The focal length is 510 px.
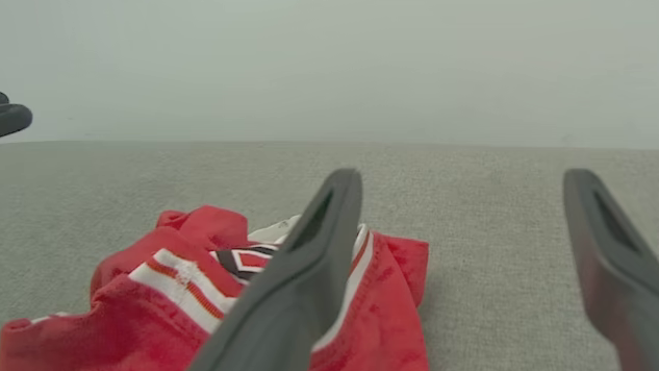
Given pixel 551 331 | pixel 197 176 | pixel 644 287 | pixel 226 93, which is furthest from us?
pixel 226 93

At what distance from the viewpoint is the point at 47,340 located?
207 millimetres

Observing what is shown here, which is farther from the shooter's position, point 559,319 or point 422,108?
point 422,108

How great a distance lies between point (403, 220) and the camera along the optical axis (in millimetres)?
372

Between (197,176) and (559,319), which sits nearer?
(559,319)

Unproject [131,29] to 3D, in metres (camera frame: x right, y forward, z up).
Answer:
(-0.265, 0.760, 0.215)

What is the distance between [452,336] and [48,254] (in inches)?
12.04

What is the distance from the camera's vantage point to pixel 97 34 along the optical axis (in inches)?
30.97

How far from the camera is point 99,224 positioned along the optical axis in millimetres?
448

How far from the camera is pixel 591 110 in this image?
1.888ft

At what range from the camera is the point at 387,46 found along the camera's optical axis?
2.069ft

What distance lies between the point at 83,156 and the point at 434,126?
397 mm

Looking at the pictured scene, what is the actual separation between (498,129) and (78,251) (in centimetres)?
46.5

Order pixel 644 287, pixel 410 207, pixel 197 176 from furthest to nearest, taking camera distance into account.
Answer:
pixel 197 176 → pixel 410 207 → pixel 644 287

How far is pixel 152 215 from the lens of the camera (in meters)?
0.445

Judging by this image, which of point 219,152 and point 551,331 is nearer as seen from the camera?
point 551,331

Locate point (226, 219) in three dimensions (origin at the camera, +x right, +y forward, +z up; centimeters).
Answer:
(-4.9, 27.2, -1.6)

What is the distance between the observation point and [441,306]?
29.4 centimetres

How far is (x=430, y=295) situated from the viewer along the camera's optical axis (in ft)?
0.993

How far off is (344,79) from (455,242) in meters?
0.389

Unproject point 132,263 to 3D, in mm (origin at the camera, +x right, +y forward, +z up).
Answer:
(-77, 231, -31)

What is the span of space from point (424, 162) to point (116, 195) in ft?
0.875

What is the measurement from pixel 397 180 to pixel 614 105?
33.3 cm
